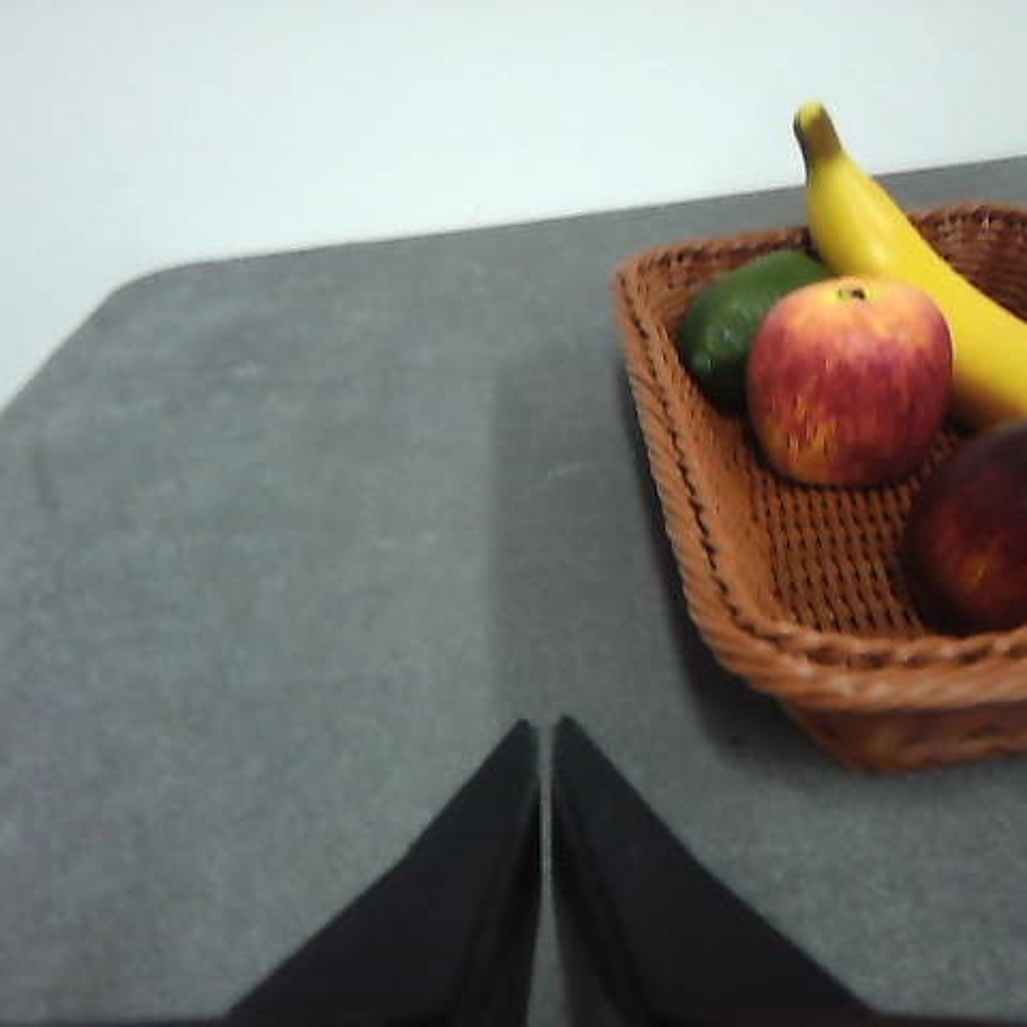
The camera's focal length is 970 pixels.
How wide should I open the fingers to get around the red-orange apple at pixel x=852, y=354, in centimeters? 6.6 cm.
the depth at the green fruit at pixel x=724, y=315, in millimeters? 382 mm.
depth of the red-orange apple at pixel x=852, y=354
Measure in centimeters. 31.5 cm.
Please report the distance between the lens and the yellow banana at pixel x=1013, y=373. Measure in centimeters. 33.6 cm.
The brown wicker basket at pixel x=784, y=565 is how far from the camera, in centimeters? 31.8 cm.
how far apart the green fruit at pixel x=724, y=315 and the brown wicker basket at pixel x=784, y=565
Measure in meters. 0.115 m.
